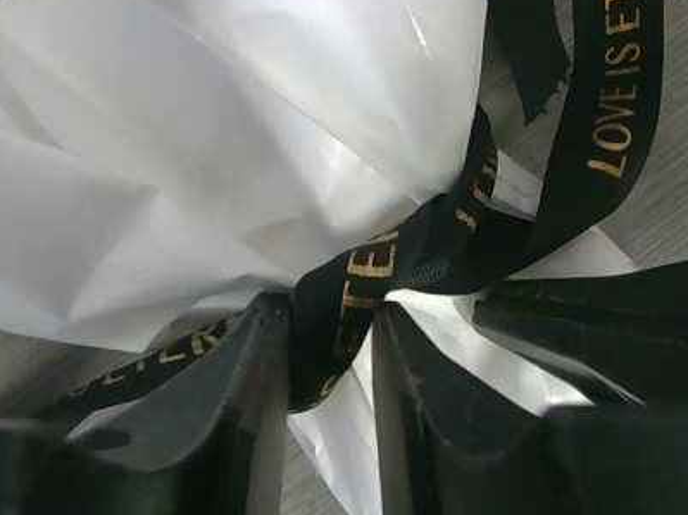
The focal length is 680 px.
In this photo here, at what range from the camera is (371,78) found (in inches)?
5.17

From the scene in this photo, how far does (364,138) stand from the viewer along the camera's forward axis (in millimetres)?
136

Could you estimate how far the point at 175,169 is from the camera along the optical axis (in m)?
0.138

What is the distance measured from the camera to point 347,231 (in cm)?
14.3

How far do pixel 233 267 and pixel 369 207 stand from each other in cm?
3.1

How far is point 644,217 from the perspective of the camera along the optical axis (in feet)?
0.744

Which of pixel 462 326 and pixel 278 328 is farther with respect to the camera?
pixel 462 326

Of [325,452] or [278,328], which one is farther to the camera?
[325,452]

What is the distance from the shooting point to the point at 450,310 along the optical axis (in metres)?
0.170

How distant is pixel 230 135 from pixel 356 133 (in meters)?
0.025

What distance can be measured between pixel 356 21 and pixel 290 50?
14 millimetres

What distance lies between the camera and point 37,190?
13.1 centimetres

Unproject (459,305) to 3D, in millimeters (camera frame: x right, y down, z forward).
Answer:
(29, 12, 170)

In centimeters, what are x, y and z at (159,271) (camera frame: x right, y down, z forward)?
(-3.7, 0.3, 13.5)

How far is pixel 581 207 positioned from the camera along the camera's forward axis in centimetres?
18.6

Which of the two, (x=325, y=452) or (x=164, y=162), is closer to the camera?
(x=164, y=162)

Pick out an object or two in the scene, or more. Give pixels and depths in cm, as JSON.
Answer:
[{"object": "black ribbon", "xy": [606, 37], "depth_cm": 19.9}, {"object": "paper", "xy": [221, 19], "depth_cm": 12.7}]

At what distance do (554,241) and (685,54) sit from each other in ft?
0.294
